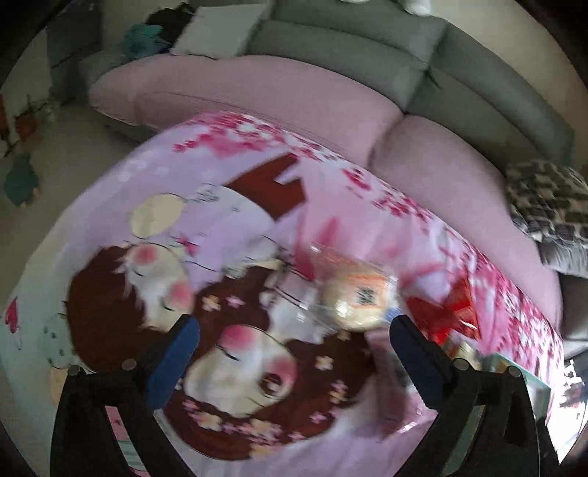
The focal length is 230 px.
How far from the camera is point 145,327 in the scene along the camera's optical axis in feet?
0.52

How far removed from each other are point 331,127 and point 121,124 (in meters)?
0.92

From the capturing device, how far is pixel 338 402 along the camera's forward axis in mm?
158

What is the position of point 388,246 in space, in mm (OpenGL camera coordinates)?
(113, 7, -249)

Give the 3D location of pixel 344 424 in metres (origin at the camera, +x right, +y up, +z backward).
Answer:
(0.044, -0.147, -0.148)

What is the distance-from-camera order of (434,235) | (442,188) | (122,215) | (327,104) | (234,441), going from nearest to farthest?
(234,441), (122,215), (434,235), (442,188), (327,104)

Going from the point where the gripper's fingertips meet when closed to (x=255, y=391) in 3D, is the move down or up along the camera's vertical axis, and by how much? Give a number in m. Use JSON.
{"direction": "down", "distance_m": 0.077}

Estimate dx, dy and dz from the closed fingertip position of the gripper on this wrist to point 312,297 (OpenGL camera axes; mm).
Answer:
(17, -2, -52)

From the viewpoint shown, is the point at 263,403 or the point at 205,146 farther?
the point at 205,146

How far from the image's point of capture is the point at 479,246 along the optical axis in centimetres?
30.0

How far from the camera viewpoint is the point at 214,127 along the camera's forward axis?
30.7cm

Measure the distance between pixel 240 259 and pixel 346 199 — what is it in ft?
0.50

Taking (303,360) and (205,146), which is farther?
(205,146)

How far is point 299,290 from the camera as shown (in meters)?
0.20

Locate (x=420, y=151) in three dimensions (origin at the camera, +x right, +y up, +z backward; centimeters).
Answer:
(28.3, 22.5, -40.6)

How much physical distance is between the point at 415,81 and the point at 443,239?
2.429 ft

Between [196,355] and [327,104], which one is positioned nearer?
[196,355]

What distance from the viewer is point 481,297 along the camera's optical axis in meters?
0.24

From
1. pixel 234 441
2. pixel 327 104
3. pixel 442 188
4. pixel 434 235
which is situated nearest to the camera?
pixel 234 441

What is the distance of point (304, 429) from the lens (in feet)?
0.47

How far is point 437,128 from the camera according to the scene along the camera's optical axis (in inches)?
22.09

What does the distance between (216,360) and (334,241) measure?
16.4 cm

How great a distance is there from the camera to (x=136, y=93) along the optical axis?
1.674 ft

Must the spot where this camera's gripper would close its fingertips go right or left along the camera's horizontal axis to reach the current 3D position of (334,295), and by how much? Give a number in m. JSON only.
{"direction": "right", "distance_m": 0.033}

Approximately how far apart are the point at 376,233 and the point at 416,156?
0.28 m

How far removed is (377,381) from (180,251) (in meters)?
0.22

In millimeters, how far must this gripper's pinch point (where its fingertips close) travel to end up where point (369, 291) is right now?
70
